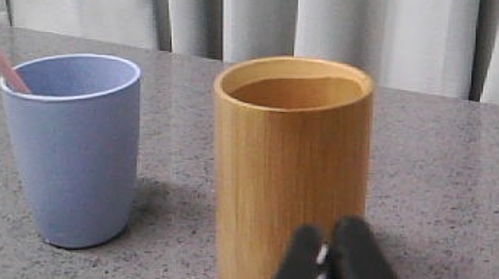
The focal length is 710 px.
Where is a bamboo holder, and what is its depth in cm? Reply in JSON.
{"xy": [293, 118], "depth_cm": 33.0}
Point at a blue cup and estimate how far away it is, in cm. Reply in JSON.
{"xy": [73, 130], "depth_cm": 39.8}
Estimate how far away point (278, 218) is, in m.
0.350
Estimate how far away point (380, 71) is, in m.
0.760
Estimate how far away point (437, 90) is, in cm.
71.6
